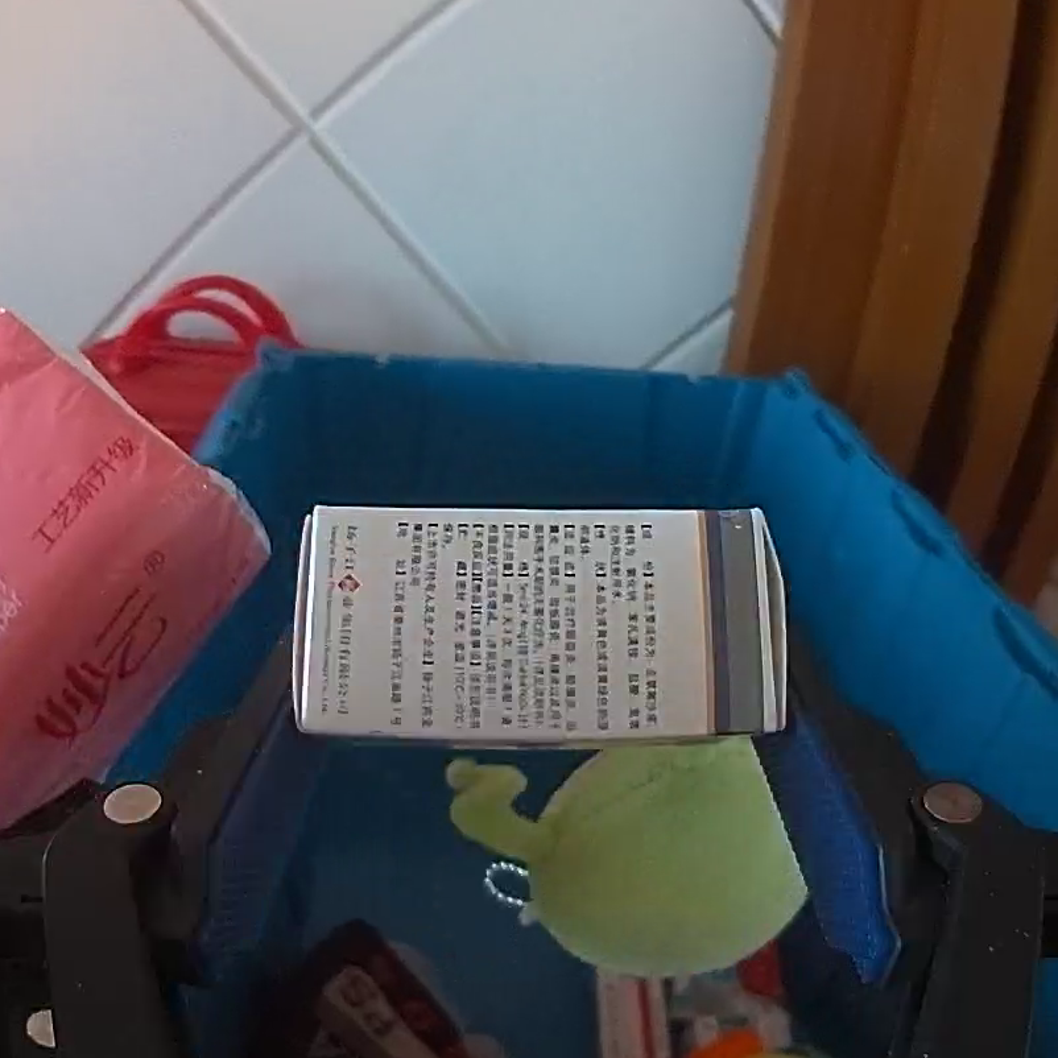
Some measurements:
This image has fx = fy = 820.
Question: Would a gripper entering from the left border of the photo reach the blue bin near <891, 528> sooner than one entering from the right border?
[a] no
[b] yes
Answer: a

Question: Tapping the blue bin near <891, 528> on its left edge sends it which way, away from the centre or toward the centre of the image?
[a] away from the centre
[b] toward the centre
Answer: a

